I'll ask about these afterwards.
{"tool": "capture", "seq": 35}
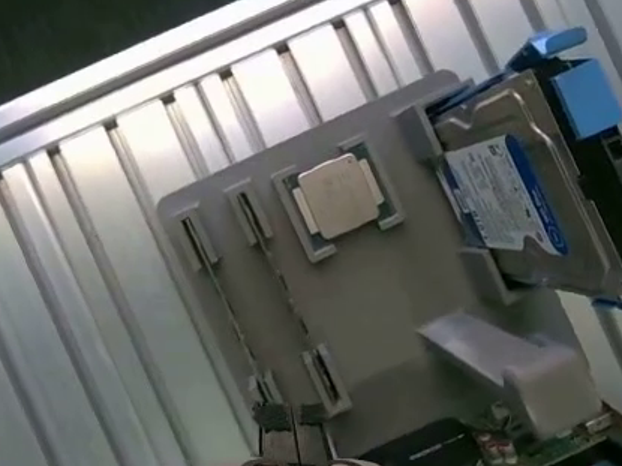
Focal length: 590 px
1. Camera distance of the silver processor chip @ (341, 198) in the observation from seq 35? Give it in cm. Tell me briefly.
Approximately 35.8cm.
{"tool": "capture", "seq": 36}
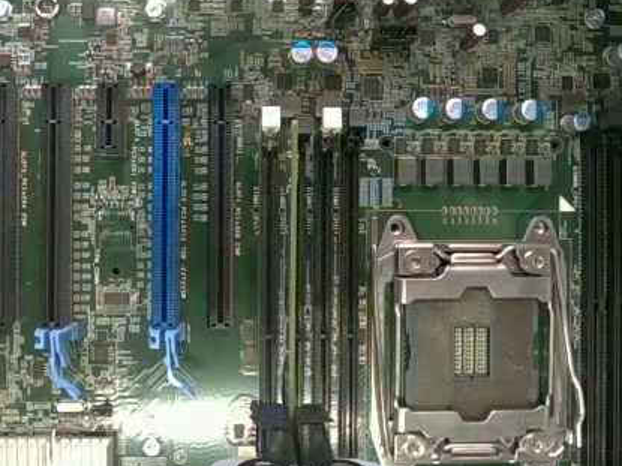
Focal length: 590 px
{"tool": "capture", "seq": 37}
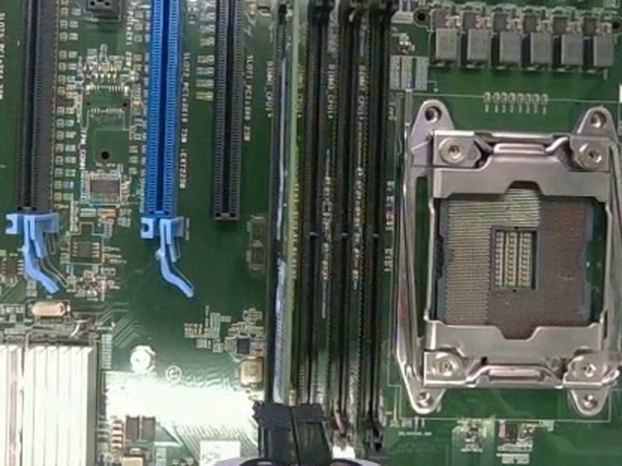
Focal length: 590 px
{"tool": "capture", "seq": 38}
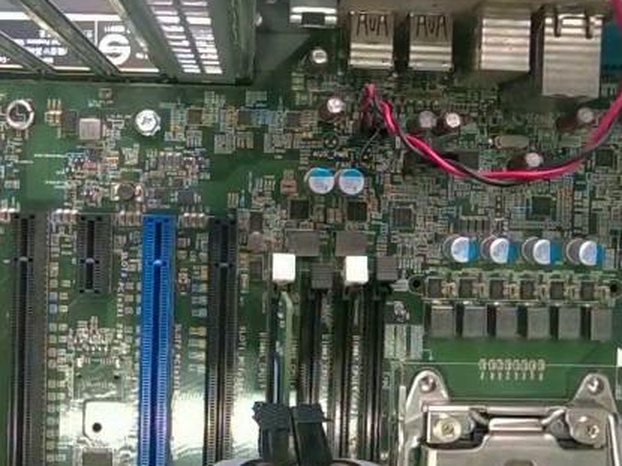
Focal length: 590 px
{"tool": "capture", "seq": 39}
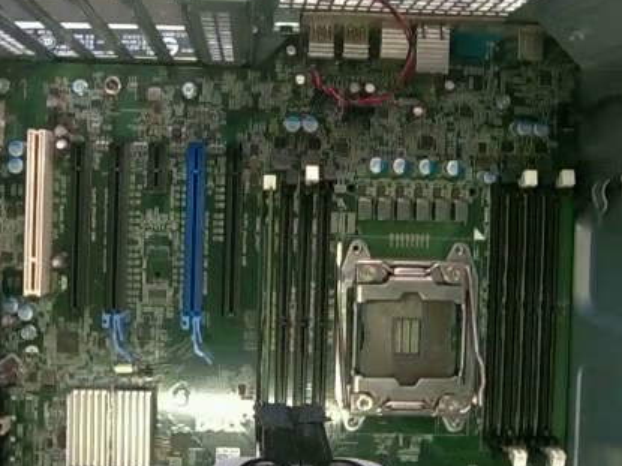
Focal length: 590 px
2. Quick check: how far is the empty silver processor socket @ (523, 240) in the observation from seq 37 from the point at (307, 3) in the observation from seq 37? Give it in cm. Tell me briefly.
Straight line: 10.6cm.
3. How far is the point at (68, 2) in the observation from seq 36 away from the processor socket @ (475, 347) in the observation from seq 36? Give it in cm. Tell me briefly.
Around 20.4cm, point to point.
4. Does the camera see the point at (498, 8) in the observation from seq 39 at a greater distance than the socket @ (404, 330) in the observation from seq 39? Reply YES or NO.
NO
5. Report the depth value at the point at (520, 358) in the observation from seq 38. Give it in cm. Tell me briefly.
Approximately 20.4cm.
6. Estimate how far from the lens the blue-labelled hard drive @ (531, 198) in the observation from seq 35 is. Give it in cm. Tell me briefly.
Around 27.3cm.
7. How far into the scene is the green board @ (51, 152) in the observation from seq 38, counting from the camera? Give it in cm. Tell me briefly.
About 18.4cm from the camera.
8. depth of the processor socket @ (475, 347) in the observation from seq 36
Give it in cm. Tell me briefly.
Roughly 23.3cm from the viewpoint.
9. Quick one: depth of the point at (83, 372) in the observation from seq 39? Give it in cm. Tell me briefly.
Roughly 31.5cm from the viewpoint.
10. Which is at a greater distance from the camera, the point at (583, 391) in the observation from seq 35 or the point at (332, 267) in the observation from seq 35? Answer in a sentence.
My answer is the point at (332, 267) in the observation from seq 35.
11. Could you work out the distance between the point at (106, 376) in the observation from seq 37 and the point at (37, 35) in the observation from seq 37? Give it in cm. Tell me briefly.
Just about 11.4cm.
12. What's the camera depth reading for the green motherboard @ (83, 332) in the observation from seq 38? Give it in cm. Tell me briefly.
About 18.8cm from the camera.
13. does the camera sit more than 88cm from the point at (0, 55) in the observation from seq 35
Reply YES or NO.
YES
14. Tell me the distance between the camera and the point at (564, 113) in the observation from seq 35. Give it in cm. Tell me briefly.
The depth is 23.0cm.
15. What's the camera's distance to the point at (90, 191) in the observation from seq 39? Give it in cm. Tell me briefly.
I'd say 30.9cm.
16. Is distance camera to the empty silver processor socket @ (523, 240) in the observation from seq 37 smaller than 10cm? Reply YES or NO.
NO
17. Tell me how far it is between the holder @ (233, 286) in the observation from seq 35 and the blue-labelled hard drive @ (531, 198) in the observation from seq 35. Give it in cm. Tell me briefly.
Around 18.0cm, point to point.
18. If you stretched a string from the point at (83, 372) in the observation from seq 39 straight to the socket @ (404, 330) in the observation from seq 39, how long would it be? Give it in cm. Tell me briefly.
Somewhere around 17.6cm.
